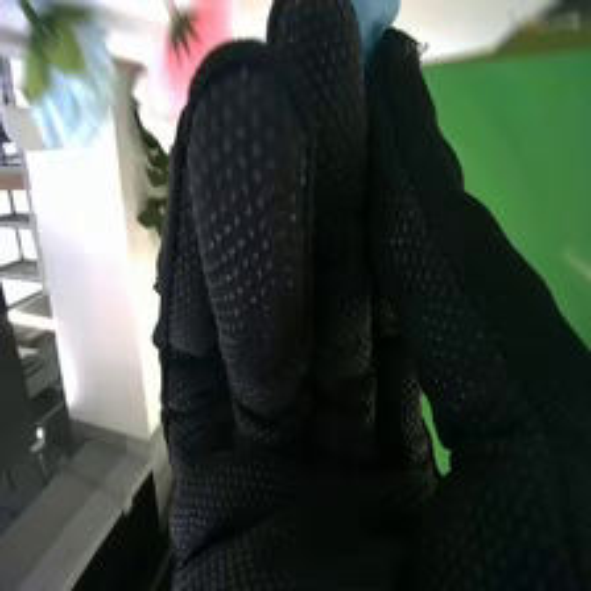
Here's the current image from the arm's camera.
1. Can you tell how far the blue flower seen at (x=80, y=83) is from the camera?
about 15 cm
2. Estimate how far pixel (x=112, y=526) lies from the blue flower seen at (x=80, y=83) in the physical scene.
about 333 cm
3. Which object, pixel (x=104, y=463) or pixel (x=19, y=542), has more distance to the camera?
pixel (x=104, y=463)
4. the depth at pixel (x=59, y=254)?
about 297 cm
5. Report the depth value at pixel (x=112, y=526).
about 275 cm
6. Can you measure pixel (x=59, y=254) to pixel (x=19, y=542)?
about 149 cm
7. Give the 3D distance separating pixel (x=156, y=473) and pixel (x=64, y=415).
about 137 cm
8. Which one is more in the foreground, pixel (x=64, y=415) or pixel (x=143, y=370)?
pixel (x=143, y=370)
